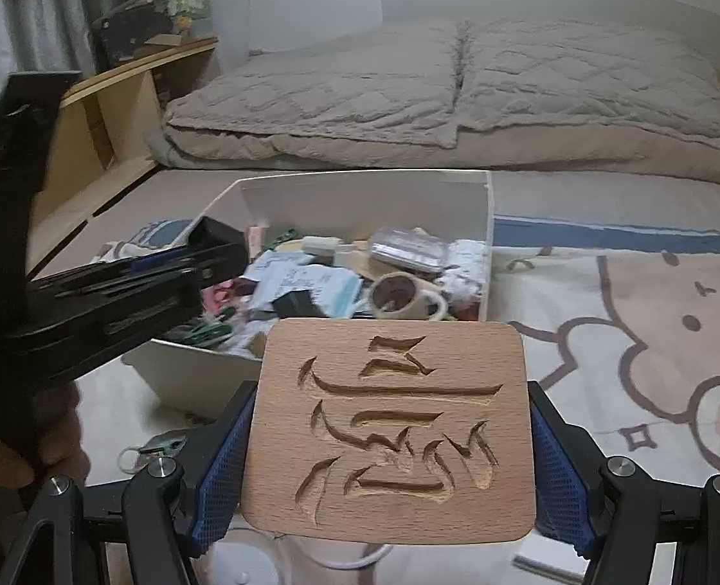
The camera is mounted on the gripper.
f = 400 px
| range to point (x=211, y=354) | 0.244 m |
| nearest pick (the carved wood plaque at (x=395, y=427), the rug at (x=677, y=356)) | the carved wood plaque |
| deeper object, the white disc at (x=247, y=581) vs point (x=548, y=337) | point (x=548, y=337) |
| point (x=357, y=546) distance from lens | 0.229 m |
